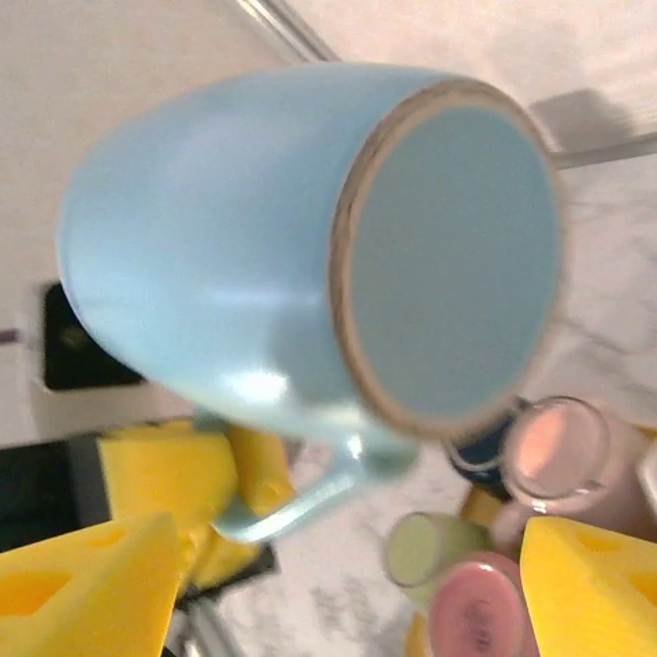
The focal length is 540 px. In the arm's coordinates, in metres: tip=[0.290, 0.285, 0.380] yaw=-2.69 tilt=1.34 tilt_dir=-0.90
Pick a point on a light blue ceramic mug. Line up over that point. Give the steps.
Light blue ceramic mug: pixel (315, 247)
Spot straight below the gripper: right of the picture
Error right in the picture: about 0.032 m (measured in the arm's xy plane; from this camera angle, the point appears left of the landing spot)
Error up in the picture: about 0.015 m
Picture right, in the arm's axes = (cos(yaw), sin(yaw)) = (cos(-2.69), sin(-2.69)) = (-0.900, -0.436)
Picture up, in the arm's axes = (-sin(yaw), cos(yaw)) = (0.436, -0.900)
Move = error right * picture right + error up * picture up = 0.032 * (-0.900, -0.436) + 0.015 * (0.436, -0.900) = (-0.022, -0.027) m
Goal = tip + move = (0.290, 0.285) + (-0.022, -0.027) = (0.268, 0.258) m
Length of the move = sqrt((-0.022)^2 + (-0.027)^2) = 0.035 m
Already lined up (within 0.02 m)? 0.035 >= 0.02, so no
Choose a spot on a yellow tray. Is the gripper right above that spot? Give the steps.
Yellow tray: pixel (479, 507)
Spot straight below the gripper: right of the picture
Error right in the picture: about -0.175 m
Error up in the picture: about 0.216 m
Picture right, in the arm's axes = (cos(yaw), sin(yaw)) = (cos(-2.69), sin(-2.69)) = (-0.900, -0.436)
Picture up, in the arm's axes = (-sin(yaw), cos(yaw)) = (0.436, -0.900)
Move = error right * picture right + error up * picture up = -0.175 * (-0.900, -0.436) + 0.216 * (0.436, -0.900) = (0.252, -0.118) m
Goal = tip + move = (0.290, 0.285) + (0.252, -0.118) = (0.542, 0.167) m
Length of the move = sqrt(0.252^2 + (-0.118)^2) = 0.278 m
Lined up (within 0.02 m)? 0.278 >= 0.02, so no
